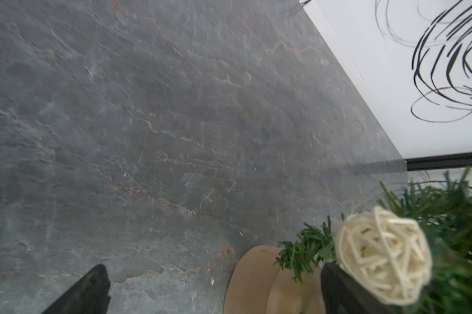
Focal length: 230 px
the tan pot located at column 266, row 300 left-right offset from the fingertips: Right: 4.3 cm.
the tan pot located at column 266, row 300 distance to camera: 18.3 cm.
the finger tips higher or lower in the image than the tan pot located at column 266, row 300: Higher.
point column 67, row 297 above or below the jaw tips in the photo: Below.
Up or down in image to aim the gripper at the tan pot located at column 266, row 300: Down.
